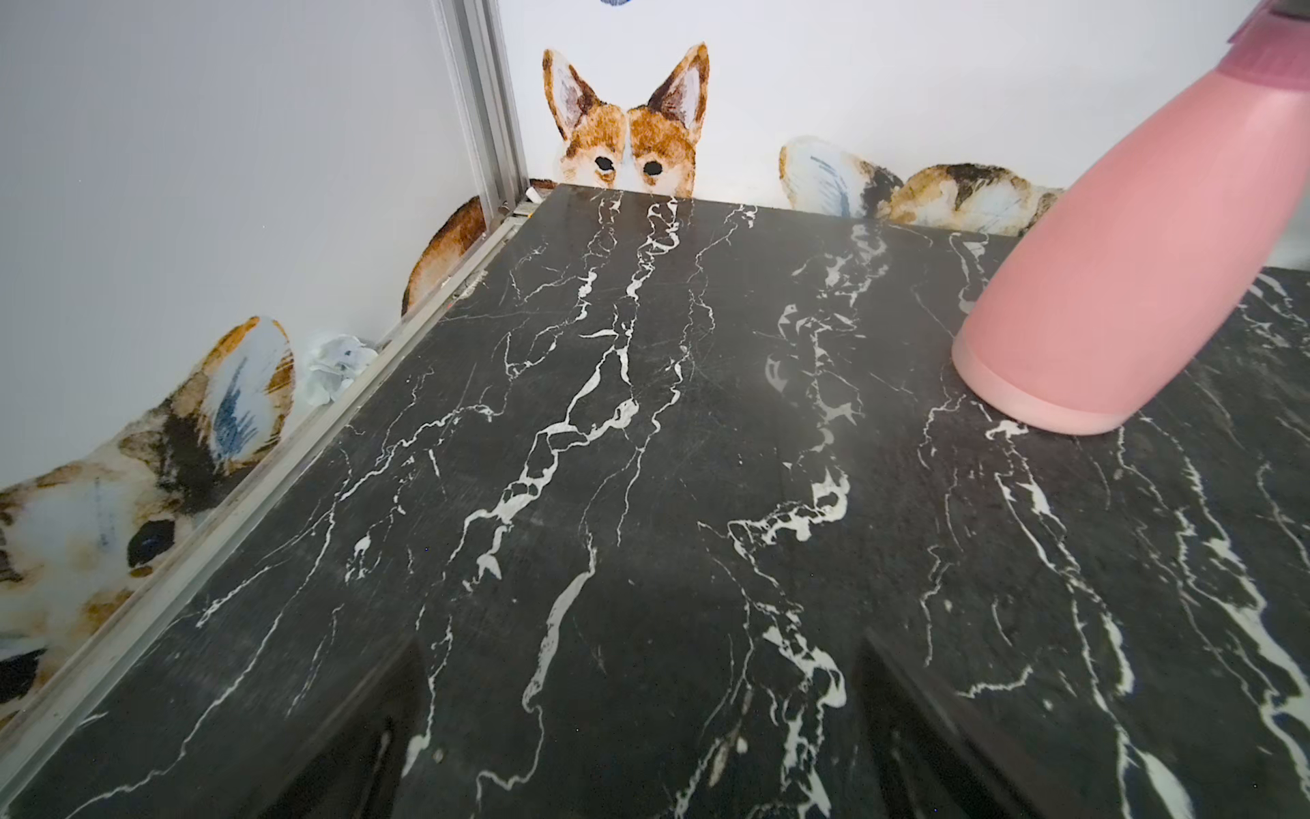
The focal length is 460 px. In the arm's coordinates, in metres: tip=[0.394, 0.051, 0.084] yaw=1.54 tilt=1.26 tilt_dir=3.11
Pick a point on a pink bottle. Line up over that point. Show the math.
Pink bottle: pixel (1126, 277)
Where the gripper would land: (644, 742)
Error right in the image ≈ 0.189 m
Error up in the image ≈ 0.125 m
Image right, in the arm's axes = (cos(yaw), sin(yaw)) = (cos(1.54), sin(1.54)) = (0.031, 1.000)
Image up, in the arm's axes = (-sin(yaw), cos(yaw)) = (-1.000, 0.031)
Move = error right · image right + error up · image up = 0.189 · (0.031, 1.000) + 0.125 · (-1.000, 0.031) = (-0.119, 0.193) m
Target = tip + move = (0.394, 0.051) + (-0.119, 0.193) = (0.275, 0.244) m
Distance to move = √((-0.119)² + 0.193²) = 0.227 m
Lined up already (within 0.02 m)? 0.227 ≥ 0.02, so no
